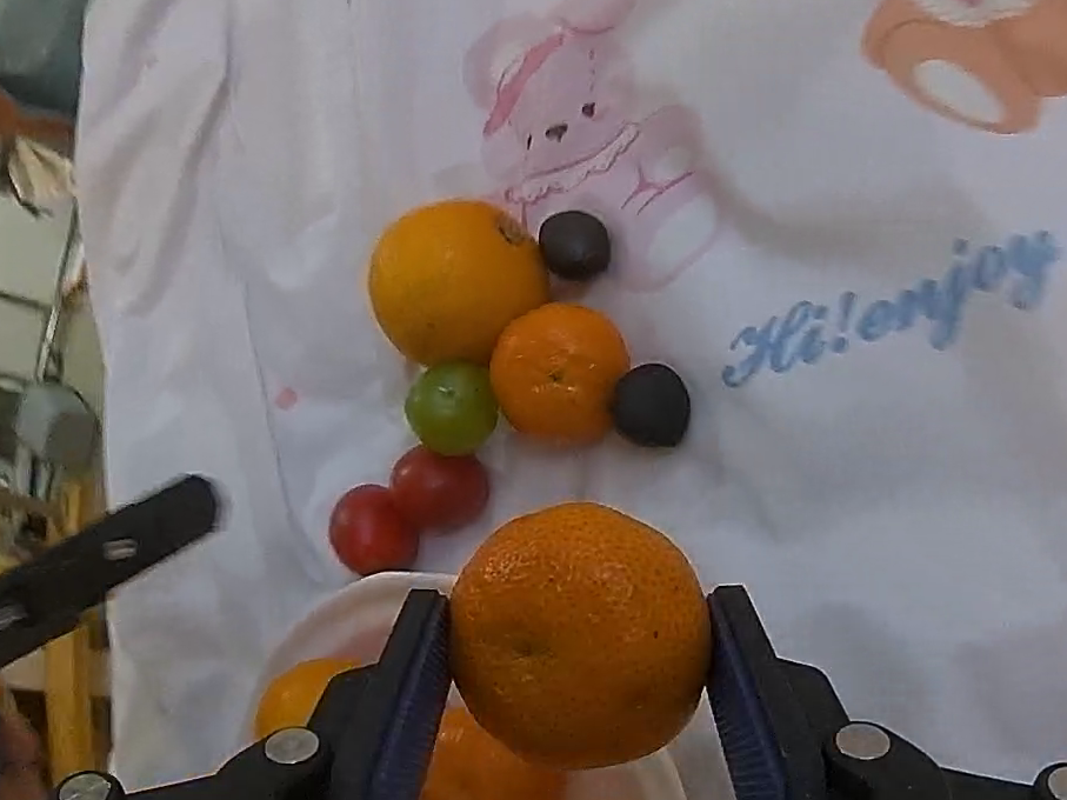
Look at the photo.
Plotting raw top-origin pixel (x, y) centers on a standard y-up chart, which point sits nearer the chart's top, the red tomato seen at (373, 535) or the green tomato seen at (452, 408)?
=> The red tomato
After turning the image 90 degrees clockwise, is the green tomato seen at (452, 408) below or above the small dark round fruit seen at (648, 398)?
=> Above
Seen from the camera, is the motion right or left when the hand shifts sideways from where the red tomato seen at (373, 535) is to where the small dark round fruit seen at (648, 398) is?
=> Right
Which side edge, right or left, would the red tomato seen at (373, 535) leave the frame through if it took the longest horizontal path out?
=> Right
